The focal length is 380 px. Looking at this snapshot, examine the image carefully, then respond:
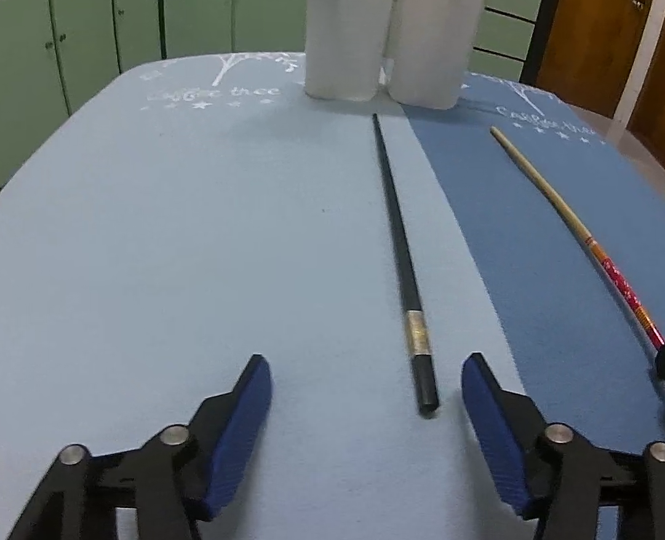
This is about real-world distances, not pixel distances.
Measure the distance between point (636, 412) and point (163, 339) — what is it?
0.197m

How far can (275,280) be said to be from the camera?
0.159 metres

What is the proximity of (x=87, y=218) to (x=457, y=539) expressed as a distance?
22.8 cm

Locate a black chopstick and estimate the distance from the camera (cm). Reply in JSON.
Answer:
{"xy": [402, 261], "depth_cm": 16.5}

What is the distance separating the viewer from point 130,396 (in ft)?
0.381

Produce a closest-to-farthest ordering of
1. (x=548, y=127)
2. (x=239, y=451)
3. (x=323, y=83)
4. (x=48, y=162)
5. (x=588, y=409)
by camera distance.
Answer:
(x=239, y=451) → (x=588, y=409) → (x=48, y=162) → (x=323, y=83) → (x=548, y=127)

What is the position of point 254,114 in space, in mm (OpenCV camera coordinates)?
(-62, -120, 273)

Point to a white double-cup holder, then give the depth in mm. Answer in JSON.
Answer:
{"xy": [394, 34], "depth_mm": 266}

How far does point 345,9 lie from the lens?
24.2cm

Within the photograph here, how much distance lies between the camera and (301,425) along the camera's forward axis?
0.115 m

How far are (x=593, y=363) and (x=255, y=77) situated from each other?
0.364 m

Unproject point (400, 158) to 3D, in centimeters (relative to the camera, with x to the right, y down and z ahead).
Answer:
(4.4, -7.3, 23.8)

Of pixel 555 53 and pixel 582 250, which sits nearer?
pixel 582 250

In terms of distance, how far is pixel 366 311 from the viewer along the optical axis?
14.9cm

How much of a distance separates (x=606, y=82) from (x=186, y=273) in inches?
115.76

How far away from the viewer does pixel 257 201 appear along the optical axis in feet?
0.641

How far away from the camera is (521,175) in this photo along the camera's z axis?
0.775 feet

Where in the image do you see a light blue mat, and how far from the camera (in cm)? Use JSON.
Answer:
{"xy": [151, 243], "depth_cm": 17.0}

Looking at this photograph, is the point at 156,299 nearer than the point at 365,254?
Yes

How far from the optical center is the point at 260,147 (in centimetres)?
23.7
